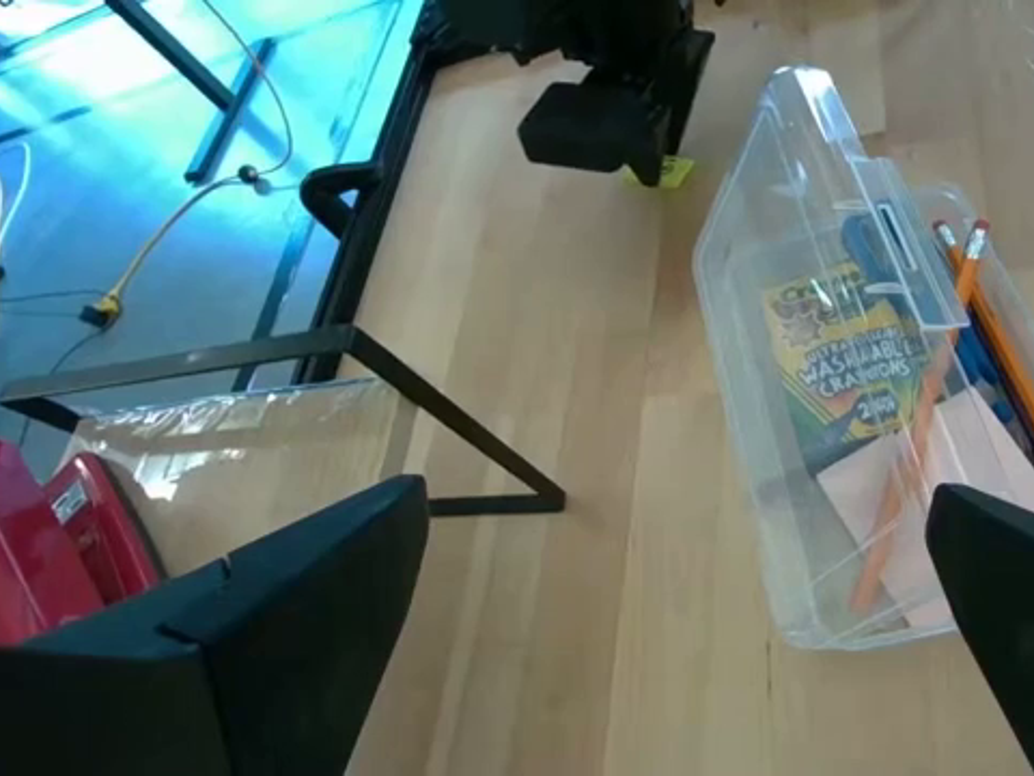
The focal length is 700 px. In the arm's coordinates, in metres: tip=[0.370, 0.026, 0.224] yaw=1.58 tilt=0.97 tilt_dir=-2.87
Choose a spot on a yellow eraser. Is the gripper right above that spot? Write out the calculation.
Yellow eraser: pixel (679, 164)
Where the gripper would land: (834, 719)
Offset right in the picture ≈ -0.046 m
Offset up in the picture ≈ 0.346 m
Picture right, in the arm's axes = (cos(yaw), sin(yaw)) = (cos(1.58), sin(1.58)) = (-0.009, 1.000)
Picture up, in the arm's axes = (-sin(yaw), cos(yaw)) = (-1.000, -0.009)
Move = offset right · picture right + offset up · picture up = -0.046 · (-0.009, 1.000) + 0.346 · (-1.000, -0.009) = (-0.346, -0.049) m
Target = tip + move = (0.370, 0.026) + (-0.346, -0.049) = (0.024, -0.023) m
Length of the move = √((-0.346)² + (-0.049)²) = 0.349 m
Lined up (within 0.02 m)? 0.349 ≥ 0.02, so no
